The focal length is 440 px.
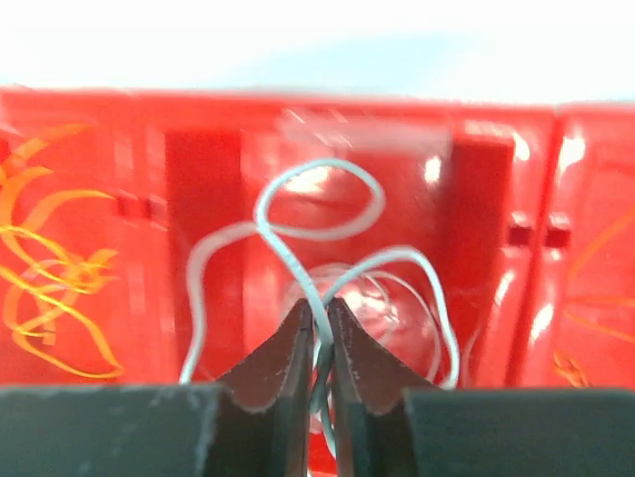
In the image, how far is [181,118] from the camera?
0.127 metres

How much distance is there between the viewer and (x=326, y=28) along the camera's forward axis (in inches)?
7.47

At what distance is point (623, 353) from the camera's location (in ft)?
0.633

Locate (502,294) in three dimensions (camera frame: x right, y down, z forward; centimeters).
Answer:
(5.4, 1.6, 12.6)

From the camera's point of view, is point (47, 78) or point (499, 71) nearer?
point (499, 71)

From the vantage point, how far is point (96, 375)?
0.233 meters

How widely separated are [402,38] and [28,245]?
19.9 centimetres

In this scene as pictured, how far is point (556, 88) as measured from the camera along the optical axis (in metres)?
0.180

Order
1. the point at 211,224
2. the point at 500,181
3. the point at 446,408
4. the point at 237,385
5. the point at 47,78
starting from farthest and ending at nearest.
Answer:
the point at 47,78, the point at 211,224, the point at 500,181, the point at 237,385, the point at 446,408

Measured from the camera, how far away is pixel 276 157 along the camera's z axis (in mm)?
191

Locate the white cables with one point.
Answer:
[283, 250]

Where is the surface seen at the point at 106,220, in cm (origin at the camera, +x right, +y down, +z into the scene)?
(-9.8, -0.8, 20.1)

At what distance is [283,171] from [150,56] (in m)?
0.085

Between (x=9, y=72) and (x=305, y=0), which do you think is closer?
(x=305, y=0)

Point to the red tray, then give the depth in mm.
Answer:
[199, 117], 126 mm

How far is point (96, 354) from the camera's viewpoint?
0.747 feet

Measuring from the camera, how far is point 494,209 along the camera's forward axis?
0.421 ft

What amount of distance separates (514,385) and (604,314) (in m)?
0.091
